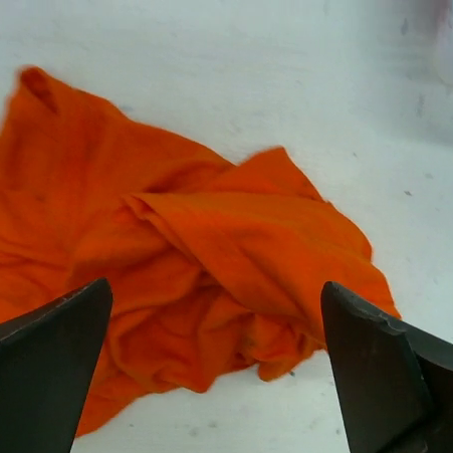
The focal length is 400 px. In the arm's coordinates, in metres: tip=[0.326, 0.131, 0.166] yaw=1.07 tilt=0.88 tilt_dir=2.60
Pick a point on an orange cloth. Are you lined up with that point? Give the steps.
Orange cloth: at (216, 251)
Where the gripper would land if it went straight down: (214, 277)
Offset right in the image ≈ 0.000 m
Offset up in the image ≈ 0.014 m
Image right, in the arm's axes = (cos(yaw), sin(yaw)) = (cos(1.07), sin(1.07)) = (0.480, 0.877)
Image up, in the arm's axes = (-sin(yaw), cos(yaw)) = (-0.877, 0.480)
Move = offset right * image right + offset up * image up = 0.000 * (0.480, 0.877) + 0.014 * (-0.877, 0.480) = (-0.012, 0.007) m
New position = tip + move = (0.326, 0.131) + (-0.012, 0.007) = (0.314, 0.138) m
Distance to move = sqrt((-0.012)^2 + 0.007^2) = 0.014 m
Lined up (within 0.02 m)? 0.014 < 0.02, so yes
